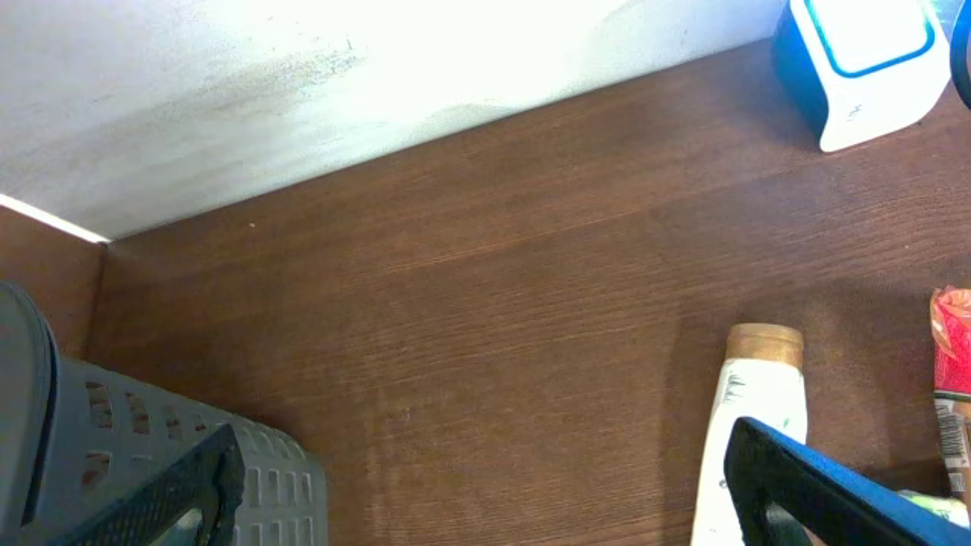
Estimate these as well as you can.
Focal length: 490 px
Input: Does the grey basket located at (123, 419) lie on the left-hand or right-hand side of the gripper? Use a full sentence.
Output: Relative to the end effector, the grey basket located at (123, 419) falls on the left.
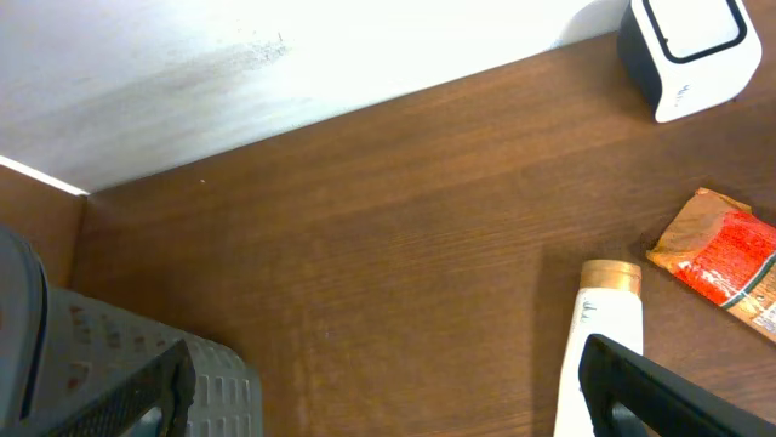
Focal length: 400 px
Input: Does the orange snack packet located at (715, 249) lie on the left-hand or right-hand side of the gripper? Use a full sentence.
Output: Relative to the end effector, the orange snack packet located at (715, 249) falls on the right.
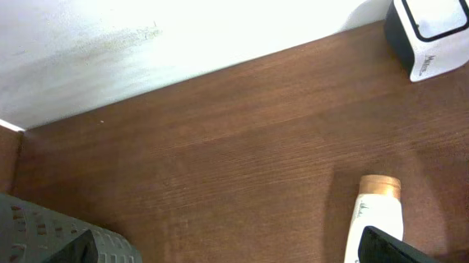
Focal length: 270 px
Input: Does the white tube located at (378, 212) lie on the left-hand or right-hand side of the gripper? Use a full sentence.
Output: Relative to the end effector, the white tube located at (378, 212) falls on the right.
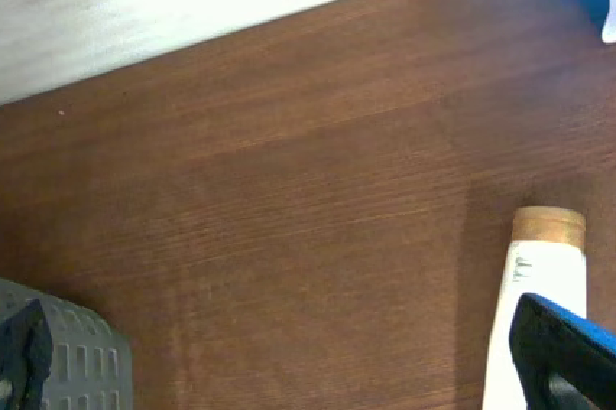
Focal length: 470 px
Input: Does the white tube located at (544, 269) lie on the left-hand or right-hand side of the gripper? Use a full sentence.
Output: Relative to the end effector, the white tube located at (544, 269) falls on the right.
